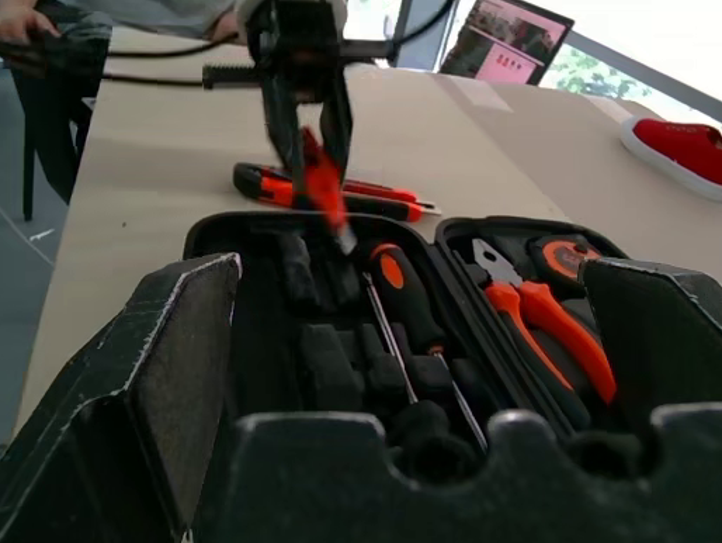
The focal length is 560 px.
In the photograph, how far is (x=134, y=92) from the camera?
482 millimetres

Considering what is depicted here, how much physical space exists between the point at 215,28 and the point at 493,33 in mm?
543

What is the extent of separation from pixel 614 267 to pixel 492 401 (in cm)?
17.1

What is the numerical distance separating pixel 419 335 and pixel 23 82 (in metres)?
0.981

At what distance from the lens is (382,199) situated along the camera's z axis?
0.404m

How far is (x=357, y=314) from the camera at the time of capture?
29.4 centimetres

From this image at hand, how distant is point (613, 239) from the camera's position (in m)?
0.463

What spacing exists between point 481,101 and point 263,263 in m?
0.485

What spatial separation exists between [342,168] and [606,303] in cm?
23.9

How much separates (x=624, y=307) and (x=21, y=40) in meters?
1.062

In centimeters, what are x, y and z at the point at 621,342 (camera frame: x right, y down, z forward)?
(4.2, 1.1, 8.8)

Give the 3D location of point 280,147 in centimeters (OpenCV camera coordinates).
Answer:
(-4.4, -6.9, 30.5)

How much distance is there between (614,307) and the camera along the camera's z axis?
9.0 cm

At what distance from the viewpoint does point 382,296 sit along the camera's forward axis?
0.970ft

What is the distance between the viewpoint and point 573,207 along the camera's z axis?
496 mm

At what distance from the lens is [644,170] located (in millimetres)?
622

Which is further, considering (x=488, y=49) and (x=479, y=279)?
(x=488, y=49)

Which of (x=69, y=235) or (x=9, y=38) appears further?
(x=9, y=38)

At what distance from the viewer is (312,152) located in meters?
0.312

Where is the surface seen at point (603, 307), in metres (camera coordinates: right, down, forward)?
(0.042, 0.006, 0.094)

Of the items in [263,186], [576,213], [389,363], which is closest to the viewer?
[389,363]

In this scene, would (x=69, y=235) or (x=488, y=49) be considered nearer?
(x=69, y=235)

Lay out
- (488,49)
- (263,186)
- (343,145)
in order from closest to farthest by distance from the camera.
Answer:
(343,145) → (263,186) → (488,49)
